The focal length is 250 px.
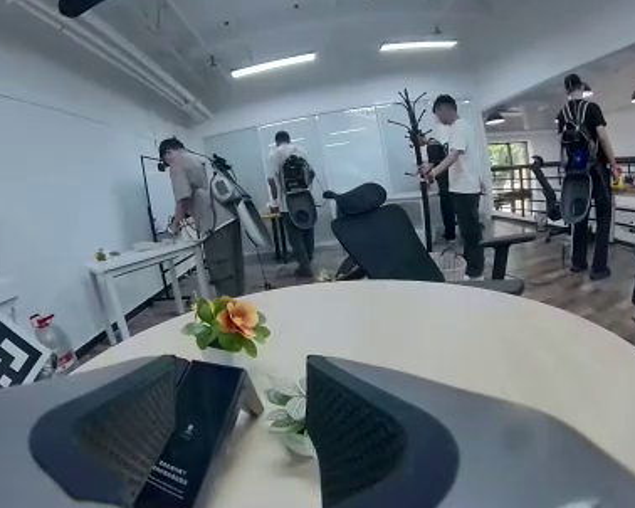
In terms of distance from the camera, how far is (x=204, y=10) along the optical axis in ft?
7.418

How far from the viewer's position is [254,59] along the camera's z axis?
3.606 meters

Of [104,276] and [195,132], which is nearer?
[104,276]

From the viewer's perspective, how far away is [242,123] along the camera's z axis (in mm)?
4111

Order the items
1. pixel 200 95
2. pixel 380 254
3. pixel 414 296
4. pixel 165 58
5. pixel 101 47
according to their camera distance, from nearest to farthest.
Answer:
1. pixel 414 296
2. pixel 380 254
3. pixel 101 47
4. pixel 165 58
5. pixel 200 95

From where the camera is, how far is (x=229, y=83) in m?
3.878

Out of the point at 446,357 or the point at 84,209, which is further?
the point at 84,209

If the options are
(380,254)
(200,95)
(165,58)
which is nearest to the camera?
(380,254)

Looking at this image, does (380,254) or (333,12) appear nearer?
(380,254)

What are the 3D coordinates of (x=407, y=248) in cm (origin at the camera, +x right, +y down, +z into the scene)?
(40.5, -2.3, 117.5)

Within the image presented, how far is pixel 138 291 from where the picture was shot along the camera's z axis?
229.8 centimetres

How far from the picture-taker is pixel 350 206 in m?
1.117

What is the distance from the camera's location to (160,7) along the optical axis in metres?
1.854

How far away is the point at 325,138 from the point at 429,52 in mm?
2635

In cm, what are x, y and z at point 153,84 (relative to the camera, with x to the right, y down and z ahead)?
(-185.9, -206.9, 224.4)

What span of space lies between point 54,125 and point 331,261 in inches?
140.23

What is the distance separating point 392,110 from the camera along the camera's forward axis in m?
4.255

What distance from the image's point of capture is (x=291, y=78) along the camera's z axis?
3965 mm

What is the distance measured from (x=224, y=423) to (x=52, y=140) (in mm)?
2498

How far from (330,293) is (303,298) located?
0.076 meters

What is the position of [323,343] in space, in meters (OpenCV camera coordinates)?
(0.016, 0.177, 0.502)

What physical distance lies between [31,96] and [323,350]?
8.527 feet

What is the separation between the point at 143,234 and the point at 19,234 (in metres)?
1.546
